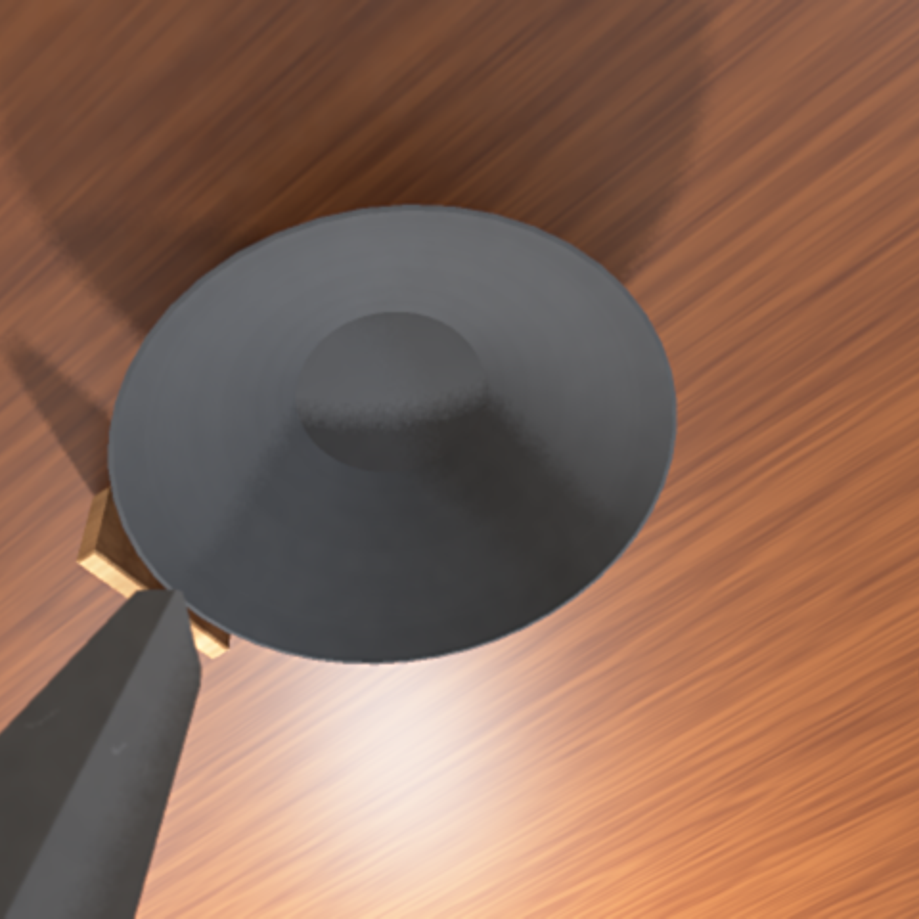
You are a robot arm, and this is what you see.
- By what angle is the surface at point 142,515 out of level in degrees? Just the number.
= 55
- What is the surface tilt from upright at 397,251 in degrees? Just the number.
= 49
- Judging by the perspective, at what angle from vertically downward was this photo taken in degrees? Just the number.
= 38
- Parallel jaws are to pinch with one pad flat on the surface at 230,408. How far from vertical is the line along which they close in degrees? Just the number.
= 38
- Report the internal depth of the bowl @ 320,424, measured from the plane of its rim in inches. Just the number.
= 1.7
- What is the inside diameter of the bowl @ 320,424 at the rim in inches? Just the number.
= 6.2
